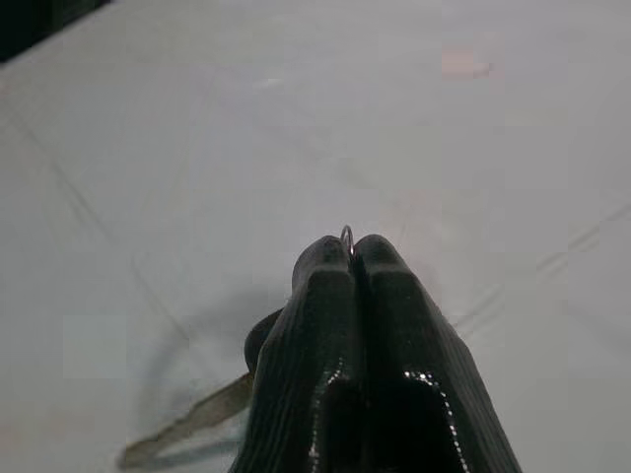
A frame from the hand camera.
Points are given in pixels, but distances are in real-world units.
pixel x=183, y=175 to pixel x=216, y=258 straight line: 6.2 cm.
spatial distance pixel x=325, y=169 to pixel x=384, y=192: 3.3 cm.
pixel x=195, y=334 depth (from camera): 13.2 cm.
distance camera to pixel x=325, y=169: 19.8 cm.
sensor-to-pixel x=40, y=424 distance: 11.2 cm.
